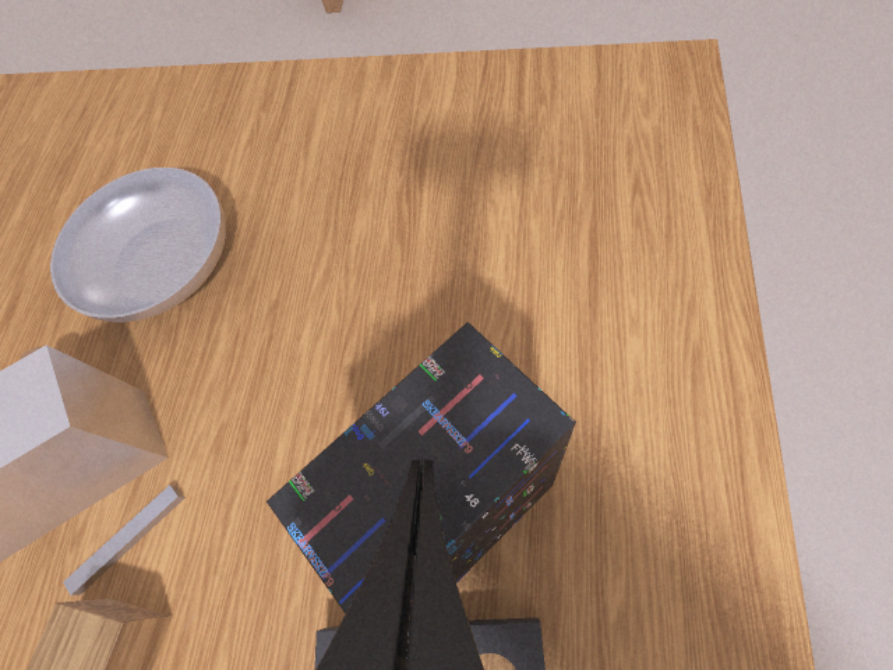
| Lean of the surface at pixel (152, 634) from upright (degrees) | 0 |
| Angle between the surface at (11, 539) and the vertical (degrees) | 0 |
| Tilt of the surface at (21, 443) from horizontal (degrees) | 0 |
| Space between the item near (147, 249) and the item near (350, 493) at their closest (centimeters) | 22.7 |
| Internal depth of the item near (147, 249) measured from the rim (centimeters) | 3.3 |
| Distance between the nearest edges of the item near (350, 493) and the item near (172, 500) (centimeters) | 14.0 |
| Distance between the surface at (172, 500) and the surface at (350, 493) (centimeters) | 23.5 |
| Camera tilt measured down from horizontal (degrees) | 65 |
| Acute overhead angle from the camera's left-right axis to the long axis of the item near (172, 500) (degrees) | 45 |
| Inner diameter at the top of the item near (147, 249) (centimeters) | 13.9 |
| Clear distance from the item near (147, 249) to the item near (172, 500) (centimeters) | 12.9 |
